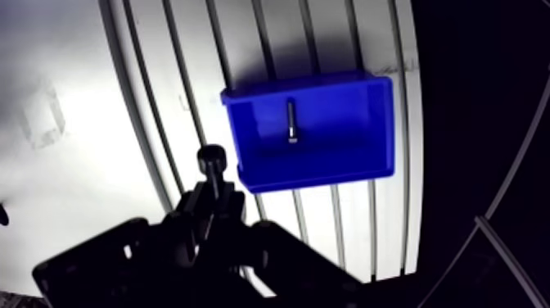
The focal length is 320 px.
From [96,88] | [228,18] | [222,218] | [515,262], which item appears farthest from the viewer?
[515,262]

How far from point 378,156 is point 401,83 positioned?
0.10 meters

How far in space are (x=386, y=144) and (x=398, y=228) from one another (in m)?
0.18

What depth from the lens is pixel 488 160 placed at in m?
1.34

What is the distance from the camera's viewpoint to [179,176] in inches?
15.83

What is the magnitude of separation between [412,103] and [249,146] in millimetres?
204

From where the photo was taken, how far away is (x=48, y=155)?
384 millimetres

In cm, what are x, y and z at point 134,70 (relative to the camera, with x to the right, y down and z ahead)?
(-16.7, -11.3, 34.4)

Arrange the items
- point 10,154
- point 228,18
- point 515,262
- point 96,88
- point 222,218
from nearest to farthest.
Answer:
point 222,218
point 228,18
point 96,88
point 10,154
point 515,262

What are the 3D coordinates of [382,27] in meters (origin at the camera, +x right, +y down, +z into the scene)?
(0.125, -0.152, 0.314)

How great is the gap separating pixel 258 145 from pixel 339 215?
15.5cm

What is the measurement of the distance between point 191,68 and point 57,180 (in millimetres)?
281

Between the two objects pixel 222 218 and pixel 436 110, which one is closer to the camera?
pixel 222 218

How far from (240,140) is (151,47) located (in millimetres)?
153

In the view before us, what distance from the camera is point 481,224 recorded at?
1.46 meters

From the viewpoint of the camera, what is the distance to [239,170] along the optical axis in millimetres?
352

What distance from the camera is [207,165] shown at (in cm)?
15.9

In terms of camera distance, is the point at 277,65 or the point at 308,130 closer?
the point at 277,65

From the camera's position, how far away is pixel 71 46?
31.9 cm

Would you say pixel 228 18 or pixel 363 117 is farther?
pixel 363 117

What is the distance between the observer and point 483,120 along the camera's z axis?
48.98 inches

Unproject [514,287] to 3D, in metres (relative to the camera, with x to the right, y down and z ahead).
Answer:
(1.563, 0.802, 1.452)

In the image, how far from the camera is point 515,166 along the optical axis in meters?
1.32
